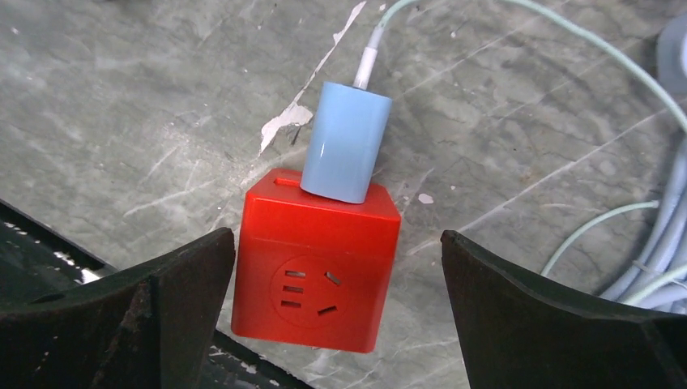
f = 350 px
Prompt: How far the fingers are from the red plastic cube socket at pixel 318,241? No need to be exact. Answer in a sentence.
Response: From the end effector fingertips to the red plastic cube socket at pixel 318,241 it is 0.02 meters.

